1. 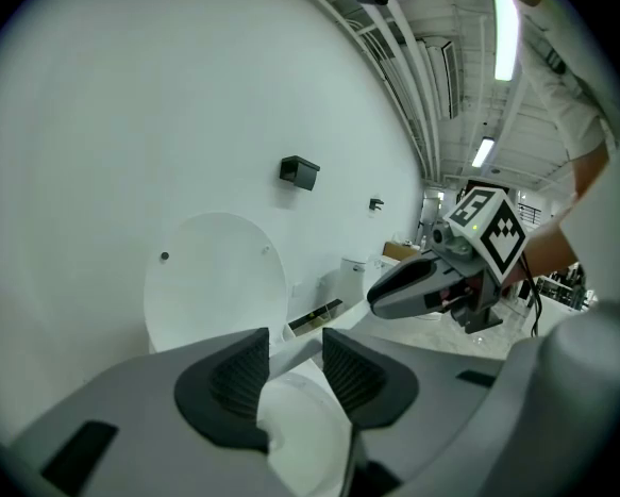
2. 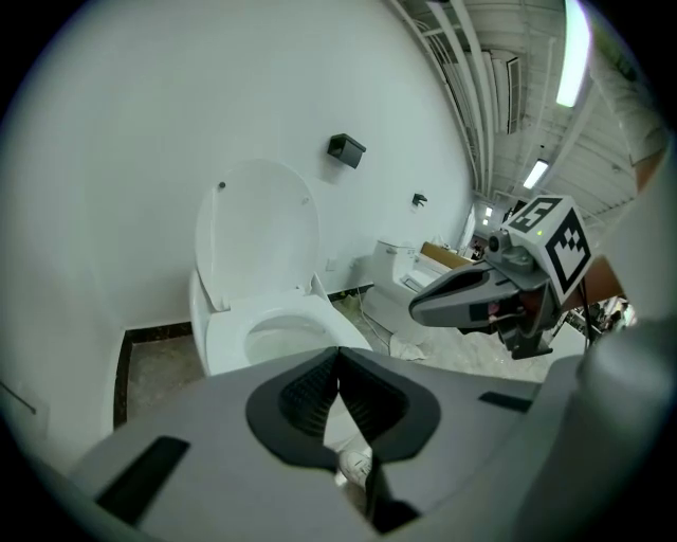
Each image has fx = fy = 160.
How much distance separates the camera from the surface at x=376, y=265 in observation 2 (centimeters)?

115.2

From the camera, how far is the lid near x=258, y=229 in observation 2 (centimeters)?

42.2

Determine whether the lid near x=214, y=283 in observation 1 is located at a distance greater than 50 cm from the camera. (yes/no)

no

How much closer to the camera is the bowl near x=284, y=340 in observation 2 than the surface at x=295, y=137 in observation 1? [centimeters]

23.1

